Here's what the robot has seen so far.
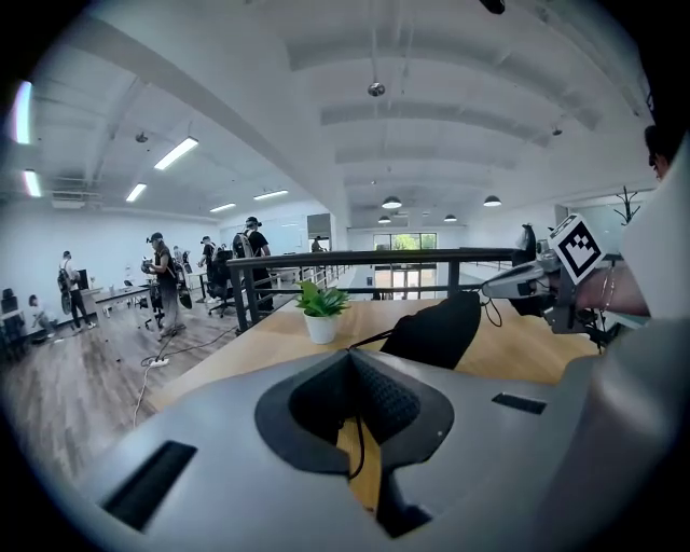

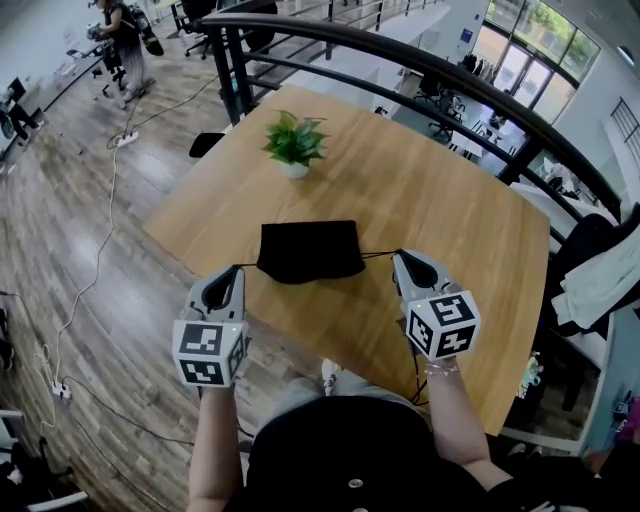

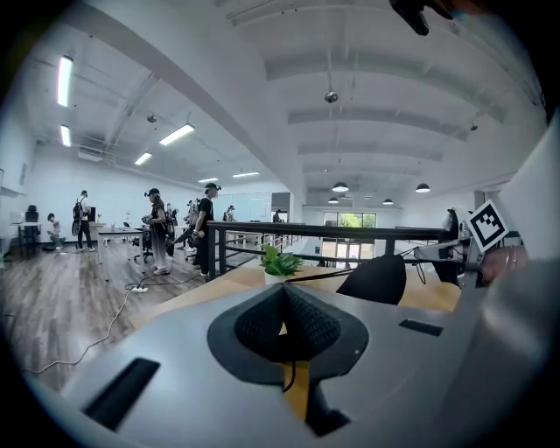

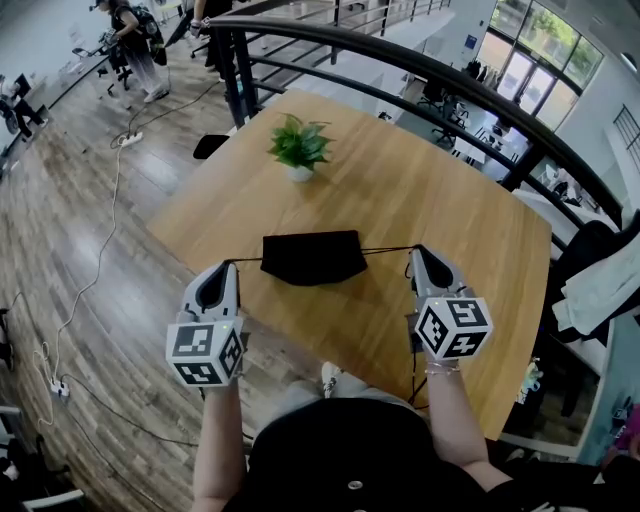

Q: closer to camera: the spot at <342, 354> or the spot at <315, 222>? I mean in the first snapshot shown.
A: The spot at <342, 354>
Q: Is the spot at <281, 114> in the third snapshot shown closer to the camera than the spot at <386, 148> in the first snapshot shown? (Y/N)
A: Y
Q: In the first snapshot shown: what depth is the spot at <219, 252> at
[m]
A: 2.79m
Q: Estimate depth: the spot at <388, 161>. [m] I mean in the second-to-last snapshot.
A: 3.92m
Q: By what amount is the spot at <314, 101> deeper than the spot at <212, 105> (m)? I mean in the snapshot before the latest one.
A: 1.38m
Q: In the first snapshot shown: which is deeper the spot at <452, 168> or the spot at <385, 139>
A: The spot at <452, 168>
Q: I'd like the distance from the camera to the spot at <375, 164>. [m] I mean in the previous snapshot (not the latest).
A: 4.23m
